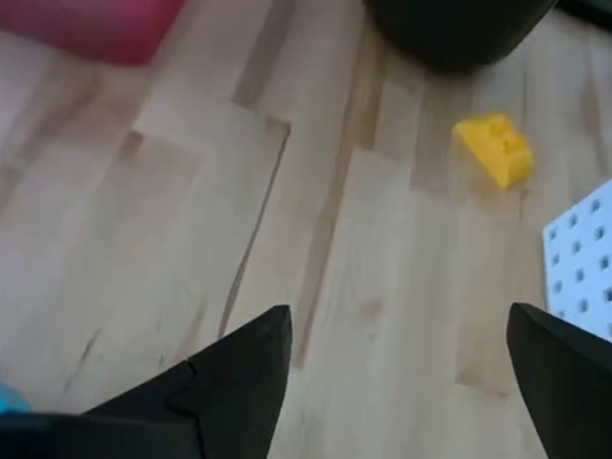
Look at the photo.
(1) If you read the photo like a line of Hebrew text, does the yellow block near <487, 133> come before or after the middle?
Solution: before
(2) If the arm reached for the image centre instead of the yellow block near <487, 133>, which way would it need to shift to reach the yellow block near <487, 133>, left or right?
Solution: right
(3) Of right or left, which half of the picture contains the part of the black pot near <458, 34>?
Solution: right
